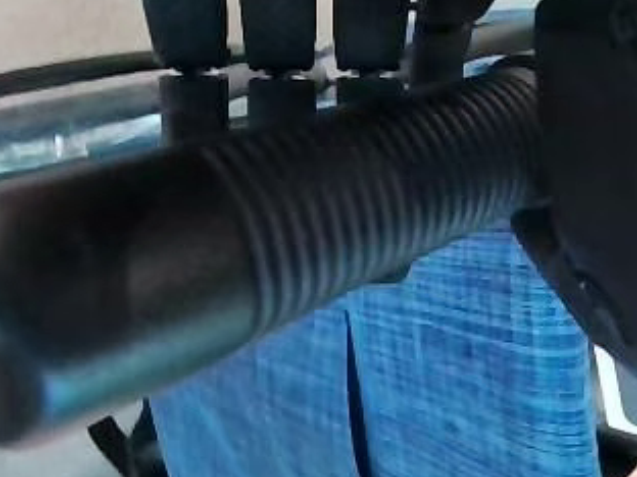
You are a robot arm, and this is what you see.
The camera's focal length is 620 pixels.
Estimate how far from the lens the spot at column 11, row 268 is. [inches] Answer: roughly 2.5 inches
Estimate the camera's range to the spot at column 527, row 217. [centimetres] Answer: roughly 9.7 centimetres
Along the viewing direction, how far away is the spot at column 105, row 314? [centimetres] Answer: roughly 6.7 centimetres
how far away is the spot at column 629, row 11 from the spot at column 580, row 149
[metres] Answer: roughly 0.021 metres
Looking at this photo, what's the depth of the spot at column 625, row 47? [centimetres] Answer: roughly 6.2 centimetres
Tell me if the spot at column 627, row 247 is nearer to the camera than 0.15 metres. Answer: yes
